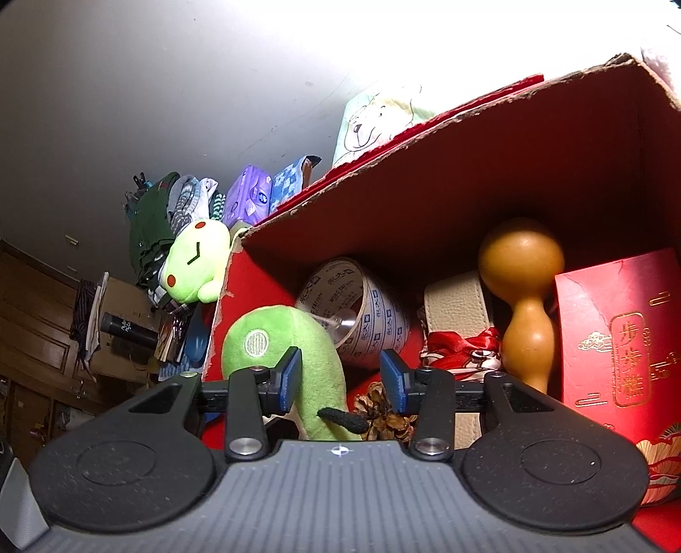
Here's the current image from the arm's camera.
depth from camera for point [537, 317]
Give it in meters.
Around 0.154 m.
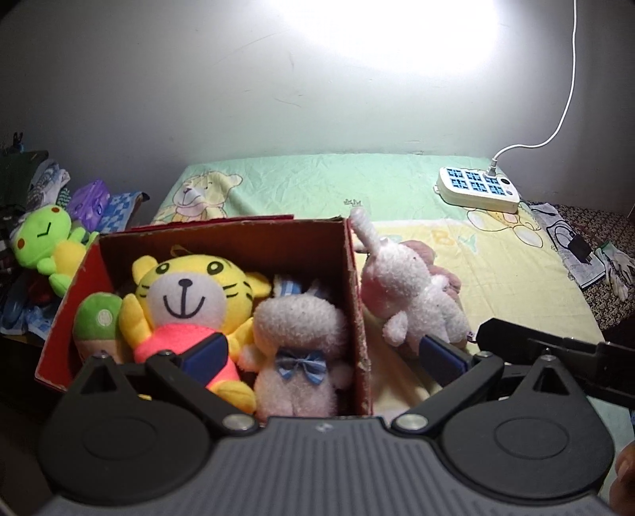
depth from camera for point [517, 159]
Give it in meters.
Around 0.650 m.
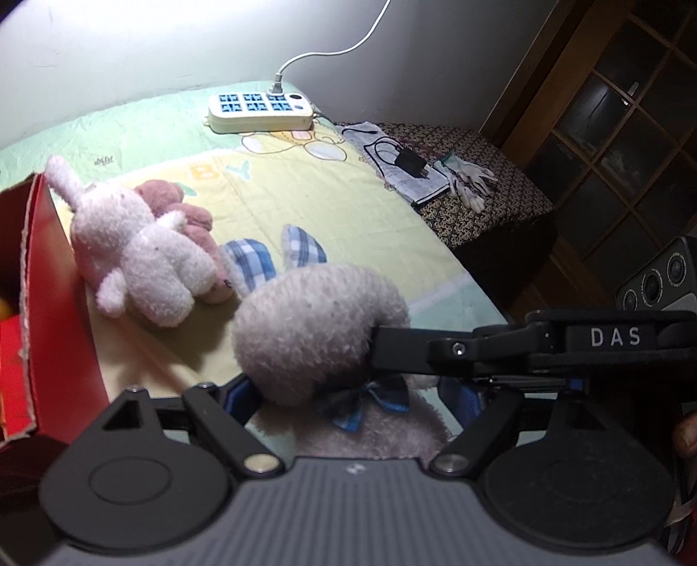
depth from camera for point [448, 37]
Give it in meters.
Around 0.691 m.
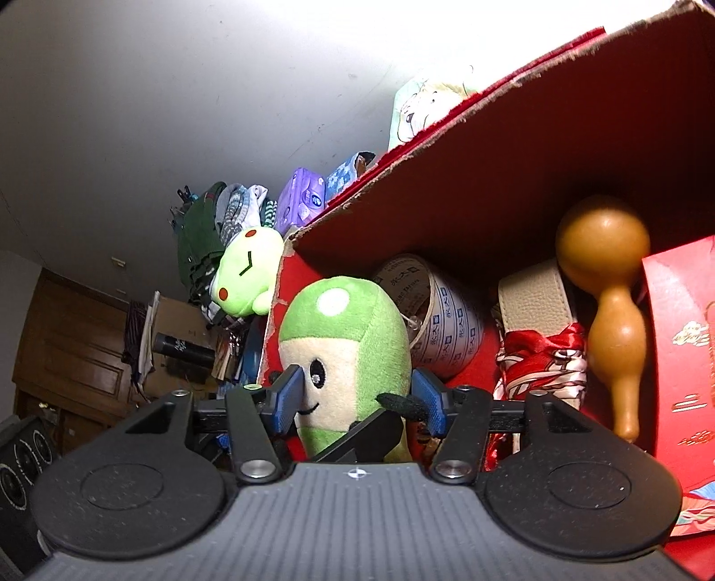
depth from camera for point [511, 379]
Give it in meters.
Around 0.167 m.
